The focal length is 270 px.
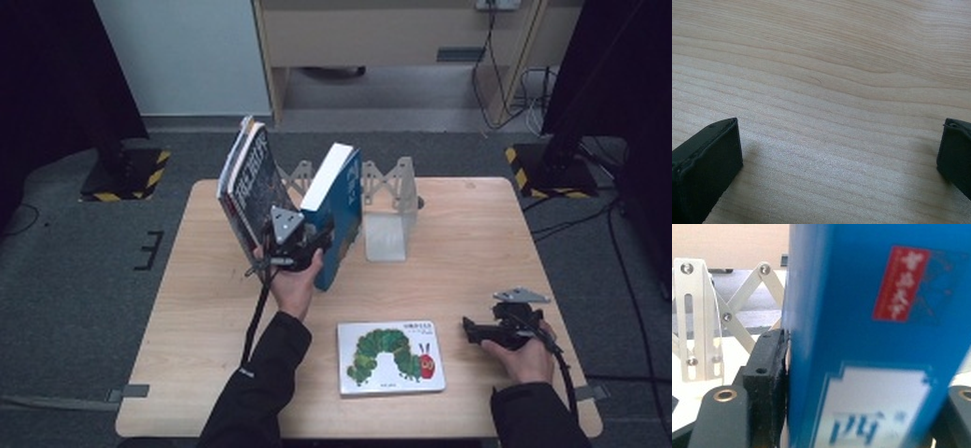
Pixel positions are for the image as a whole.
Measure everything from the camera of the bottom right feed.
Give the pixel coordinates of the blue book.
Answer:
(886, 350)

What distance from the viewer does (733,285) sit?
193.6 cm

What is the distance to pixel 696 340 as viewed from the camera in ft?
0.827

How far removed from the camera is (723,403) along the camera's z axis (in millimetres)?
67

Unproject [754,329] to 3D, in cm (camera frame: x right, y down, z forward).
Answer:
(-39.2, -4.0, 155.7)

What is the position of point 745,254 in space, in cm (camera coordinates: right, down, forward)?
(-40.3, -42.7, 138.9)

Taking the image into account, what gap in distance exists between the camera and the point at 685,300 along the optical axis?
0.234 meters

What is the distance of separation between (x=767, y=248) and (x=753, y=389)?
4.773ft

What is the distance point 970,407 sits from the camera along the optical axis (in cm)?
6.9

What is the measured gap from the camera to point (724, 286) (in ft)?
6.227

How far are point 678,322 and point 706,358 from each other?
4.5 centimetres

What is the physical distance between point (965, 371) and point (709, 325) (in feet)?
0.765

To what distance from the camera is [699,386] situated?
302mm

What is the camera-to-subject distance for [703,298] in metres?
0.231
